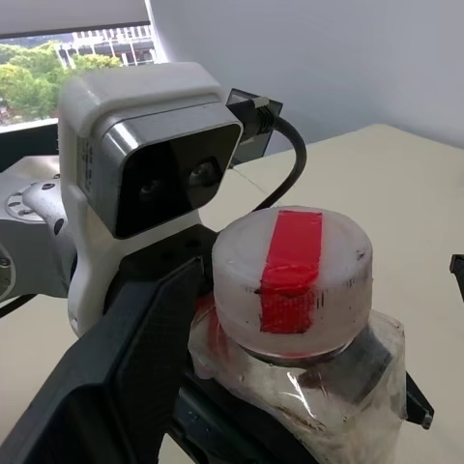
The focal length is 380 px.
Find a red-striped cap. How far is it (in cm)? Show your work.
Position in the image: (292, 265)
Opposite edges: (215, 282), (371, 282)
Span in pixels = 371 - 215 = 156 px
Actual span ≈ 3.8 cm
Depth = focal length × actual span / span in pixels = 380 × 3.8 / 156 = 9.3 cm
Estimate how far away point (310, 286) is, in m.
0.081
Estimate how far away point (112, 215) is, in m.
0.102
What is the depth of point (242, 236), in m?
0.101
